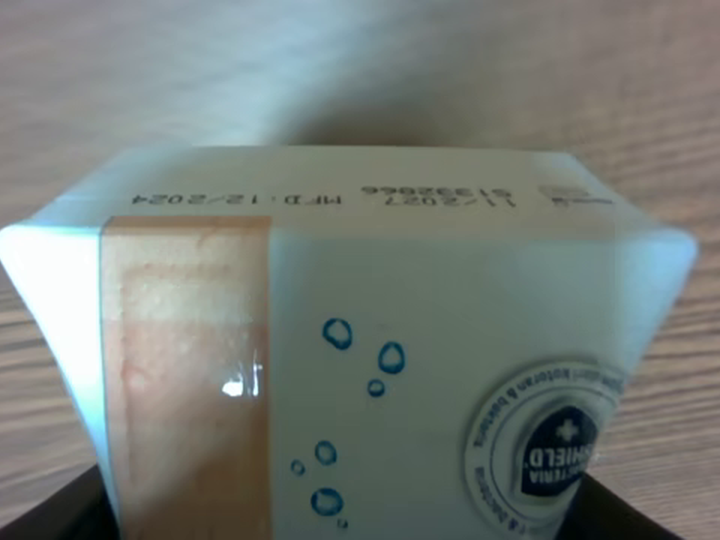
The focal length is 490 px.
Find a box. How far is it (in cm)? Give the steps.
Location: (351, 321)
Edge pixels: (48, 342), (648, 342)
Size in the image = 648 - 48 = 600 px
Actual size ≈ 7.1 cm
Depth = focal length * actual size / size in the image = 490 * 7.1 / 600 = 5.8 cm
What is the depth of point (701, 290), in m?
0.176
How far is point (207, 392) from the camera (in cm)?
5.9
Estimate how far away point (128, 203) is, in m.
0.060
